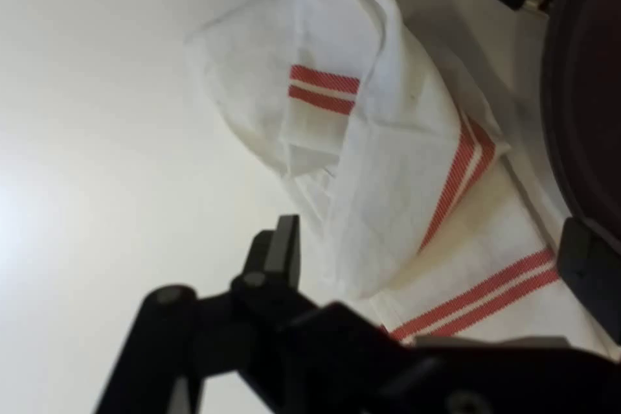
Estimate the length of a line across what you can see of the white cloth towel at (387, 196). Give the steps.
Real span ≈ 14.7 cm
Endpoints: (316, 245), (495, 124)
Span in pixels = √((495 - 316)² + (245 - 124)²) = 216 px
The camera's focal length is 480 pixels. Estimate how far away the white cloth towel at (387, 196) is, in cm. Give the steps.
Distance = focal length · real span / span in pixels = 480 · 14.7 / 216 = 32.7 cm
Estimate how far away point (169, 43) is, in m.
0.333
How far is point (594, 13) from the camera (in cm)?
29.0
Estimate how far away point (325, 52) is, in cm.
32.4
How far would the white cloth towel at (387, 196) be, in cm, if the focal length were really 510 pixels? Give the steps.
Distance = focal length · real span / span in pixels = 510 · 14.7 / 216 = 34.7 cm
